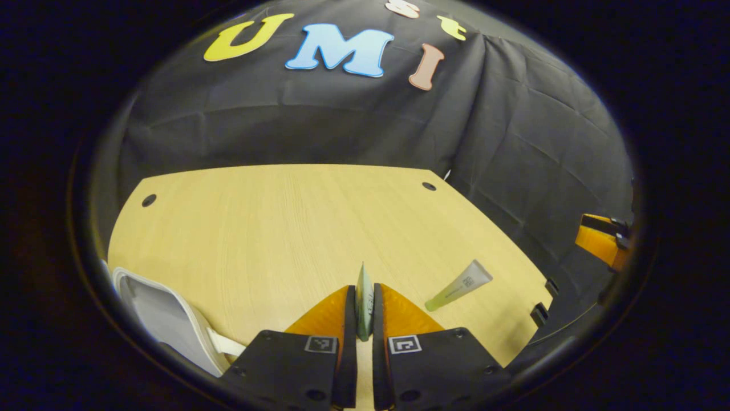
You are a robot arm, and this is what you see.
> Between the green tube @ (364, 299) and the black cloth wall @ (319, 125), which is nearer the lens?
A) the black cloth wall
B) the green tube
B) the green tube
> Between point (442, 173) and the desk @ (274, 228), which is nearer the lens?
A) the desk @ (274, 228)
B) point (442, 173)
A) the desk @ (274, 228)
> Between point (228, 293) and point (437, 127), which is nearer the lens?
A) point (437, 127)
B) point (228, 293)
B) point (228, 293)
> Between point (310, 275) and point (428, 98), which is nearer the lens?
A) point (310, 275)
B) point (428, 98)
A) point (310, 275)
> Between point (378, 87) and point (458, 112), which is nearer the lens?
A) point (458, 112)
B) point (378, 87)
B) point (378, 87)
